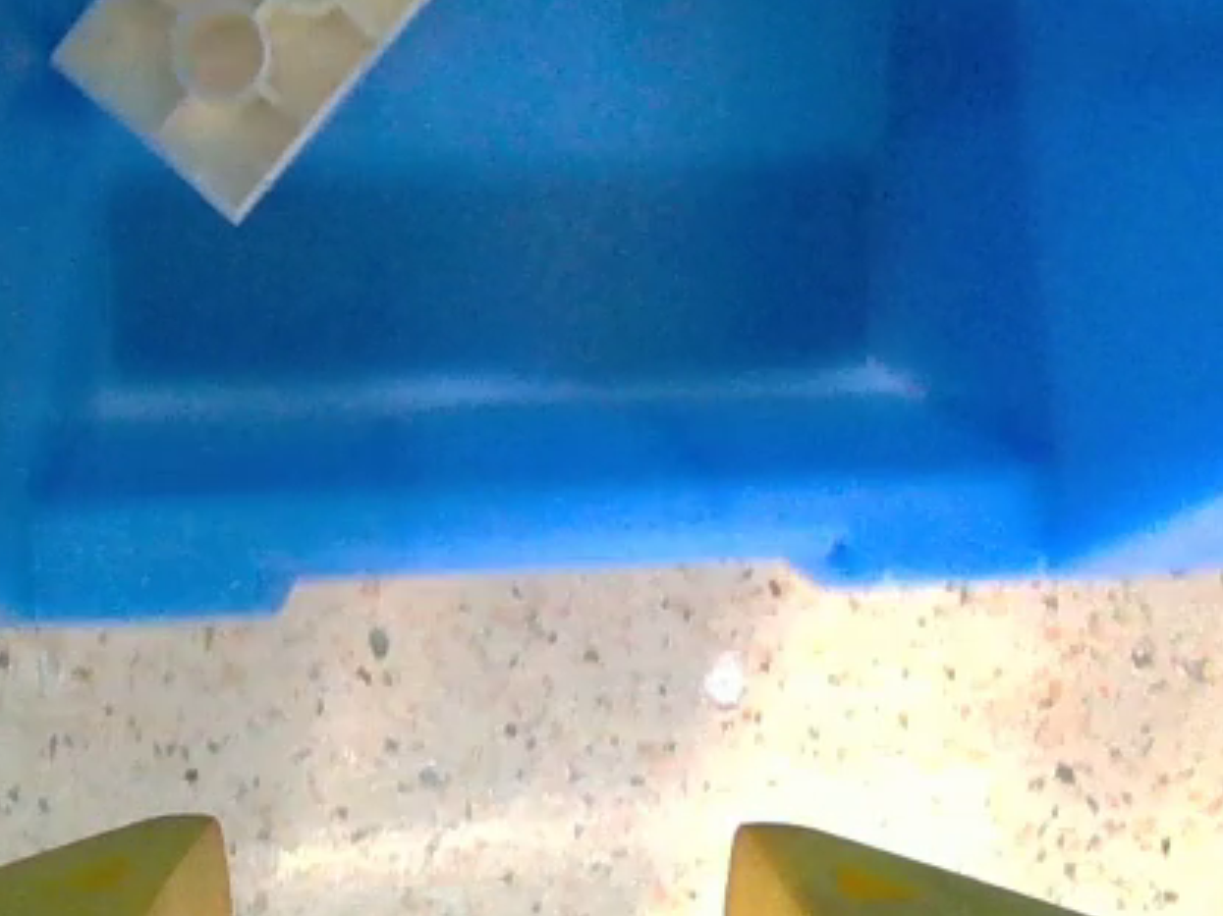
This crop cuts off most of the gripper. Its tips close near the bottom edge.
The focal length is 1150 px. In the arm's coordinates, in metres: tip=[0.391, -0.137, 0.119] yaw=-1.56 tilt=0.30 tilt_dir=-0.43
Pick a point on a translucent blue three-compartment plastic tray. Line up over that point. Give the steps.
Translucent blue three-compartment plastic tray: at (490, 493)
Spot straight below the gripper: (398, 539)
Offset right in the picture ≈ 0.008 m
Offset up in the picture ≈ 0.020 m
Picture right, in the arm's axes = (cos(yaw), sin(yaw)) = (cos(-1.56), sin(-1.56)) = (0.011, -1.000)
Picture up, in the arm's axes = (-sin(yaw), cos(yaw)) = (1.000, 0.011)
Move = offset right · picture right + offset up · picture up = 0.008 · (0.011, -1.000) + 0.020 · (1.000, 0.011) = (0.020, -0.008) m
New position = tip + move = (0.391, -0.137) + (0.020, -0.008) = (0.411, -0.145) m
Length of the move = √(0.020² + (-0.008)²) = 0.022 m
Lined up to begin with (within 0.02 m)? 0.022 ≥ 0.02, so no
